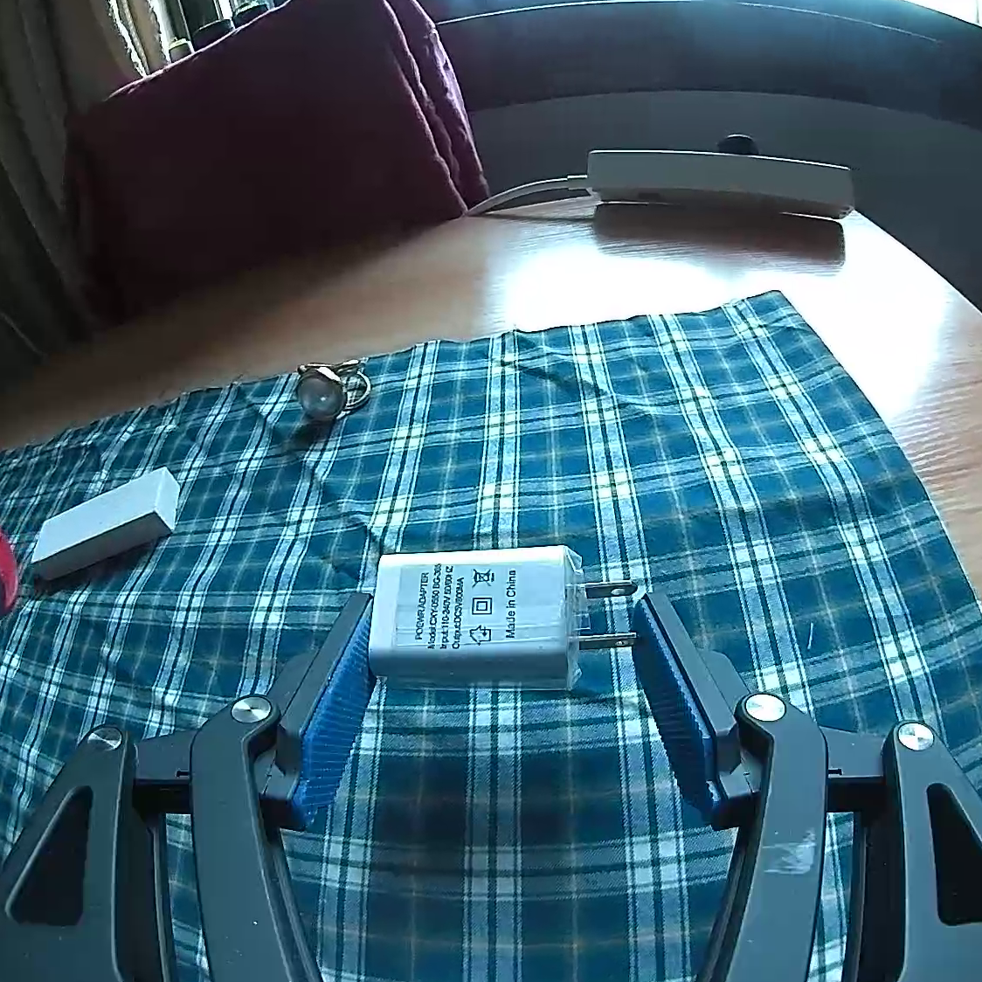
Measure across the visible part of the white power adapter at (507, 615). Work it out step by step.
True span ≈ 4.5 cm
Edges: (373, 612), (587, 618)
Span in the image = √((587 − 373)² + (618 − 612)²) = 214 px
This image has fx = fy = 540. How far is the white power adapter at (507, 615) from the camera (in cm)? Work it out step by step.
Distance = focal length × true span ÷ span in the image = 540 × 4.5 ÷ 214 = 11.4 cm
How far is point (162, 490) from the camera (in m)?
0.202
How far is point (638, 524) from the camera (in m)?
0.162
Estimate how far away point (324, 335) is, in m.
0.293
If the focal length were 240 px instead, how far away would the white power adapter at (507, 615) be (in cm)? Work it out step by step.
Distance = focal length × true span ÷ span in the image = 240 × 4.5 ÷ 214 = 5.0 cm
